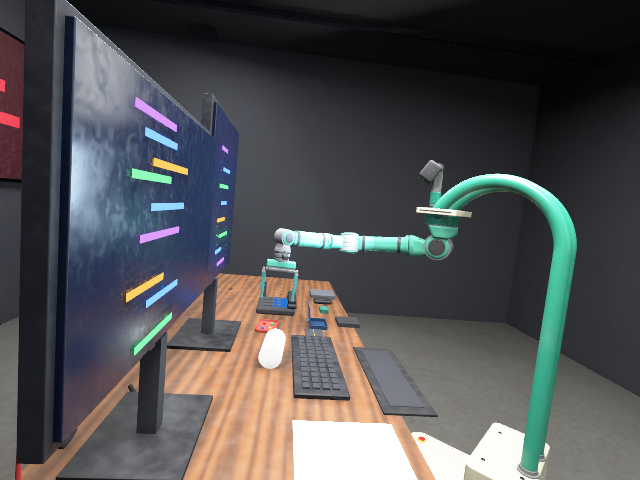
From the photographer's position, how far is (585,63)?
4069 millimetres

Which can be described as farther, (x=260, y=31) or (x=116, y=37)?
(x=116, y=37)

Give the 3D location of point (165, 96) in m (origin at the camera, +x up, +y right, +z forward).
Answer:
(0.303, -0.326, 0.781)

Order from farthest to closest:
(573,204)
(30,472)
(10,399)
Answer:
(573,204), (10,399), (30,472)

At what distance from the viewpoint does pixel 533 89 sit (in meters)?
4.835

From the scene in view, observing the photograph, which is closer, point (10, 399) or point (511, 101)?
point (10, 399)

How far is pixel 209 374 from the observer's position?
1.330m

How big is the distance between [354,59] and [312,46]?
22.65 inches

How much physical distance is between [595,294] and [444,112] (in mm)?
2689

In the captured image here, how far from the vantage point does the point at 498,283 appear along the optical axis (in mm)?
5068

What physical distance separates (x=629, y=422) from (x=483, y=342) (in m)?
1.559

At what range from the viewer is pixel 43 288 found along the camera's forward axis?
45.9cm

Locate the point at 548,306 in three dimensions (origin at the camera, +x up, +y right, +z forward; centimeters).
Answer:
(-24.9, 85.5, 138.6)

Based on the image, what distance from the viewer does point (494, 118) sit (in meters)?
4.827

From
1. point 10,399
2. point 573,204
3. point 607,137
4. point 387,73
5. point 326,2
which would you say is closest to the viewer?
point 10,399

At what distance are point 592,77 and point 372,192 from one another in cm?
266.1

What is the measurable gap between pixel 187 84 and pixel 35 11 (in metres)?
4.505

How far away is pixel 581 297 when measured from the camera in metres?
3.904

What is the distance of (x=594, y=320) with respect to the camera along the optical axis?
372.0 cm

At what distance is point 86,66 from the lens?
480mm

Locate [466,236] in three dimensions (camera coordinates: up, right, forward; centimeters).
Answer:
(4.7, 196.1, 495.8)

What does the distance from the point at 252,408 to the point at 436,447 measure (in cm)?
120.9
